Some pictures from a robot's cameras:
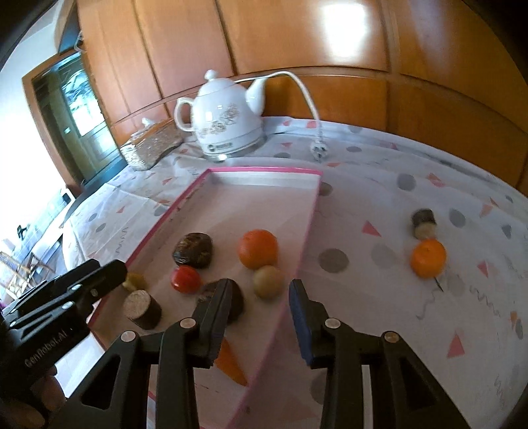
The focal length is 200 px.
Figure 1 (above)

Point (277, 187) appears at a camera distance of 28.9 cm.
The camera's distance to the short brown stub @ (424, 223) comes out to 17.1 cm.
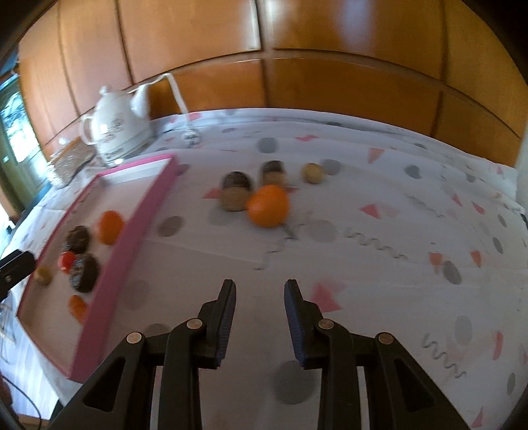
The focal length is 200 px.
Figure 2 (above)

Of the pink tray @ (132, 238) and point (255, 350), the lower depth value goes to point (255, 350).
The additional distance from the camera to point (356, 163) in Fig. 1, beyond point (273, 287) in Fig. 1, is 14.1 cm.
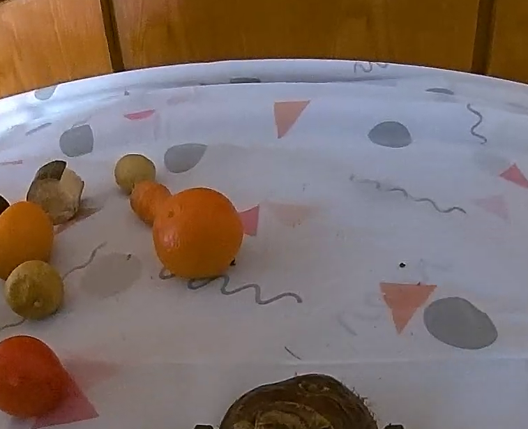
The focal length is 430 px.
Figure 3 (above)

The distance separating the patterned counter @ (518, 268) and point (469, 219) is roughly 4.3 cm.
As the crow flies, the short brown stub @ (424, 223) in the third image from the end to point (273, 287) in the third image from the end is 18.1 cm.
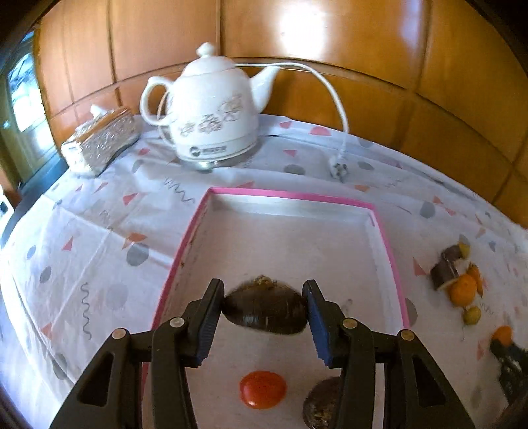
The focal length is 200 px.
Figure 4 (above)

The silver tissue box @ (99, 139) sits 28.1 cm from the camera.
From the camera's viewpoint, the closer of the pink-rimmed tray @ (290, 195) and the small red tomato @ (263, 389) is the small red tomato.
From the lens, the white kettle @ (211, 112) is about 23.1 cm away.
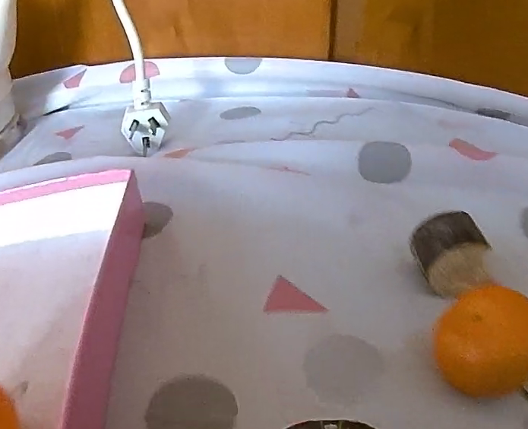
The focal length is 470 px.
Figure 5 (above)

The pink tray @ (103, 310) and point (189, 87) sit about 27.6 cm from each other.
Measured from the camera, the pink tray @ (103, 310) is 15.0 cm away.
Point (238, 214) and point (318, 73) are 19.3 cm apart.
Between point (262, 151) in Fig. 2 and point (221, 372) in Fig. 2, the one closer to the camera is point (221, 372) in Fig. 2.
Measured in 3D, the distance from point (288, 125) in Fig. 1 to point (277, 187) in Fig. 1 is 21.8 cm.
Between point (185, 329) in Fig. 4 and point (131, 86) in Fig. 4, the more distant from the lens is point (131, 86) in Fig. 4.
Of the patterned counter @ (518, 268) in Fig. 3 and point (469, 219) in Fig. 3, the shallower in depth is the patterned counter @ (518, 268) in Fig. 3.
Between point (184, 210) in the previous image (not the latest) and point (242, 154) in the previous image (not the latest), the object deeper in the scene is point (242, 154) in the previous image (not the latest).
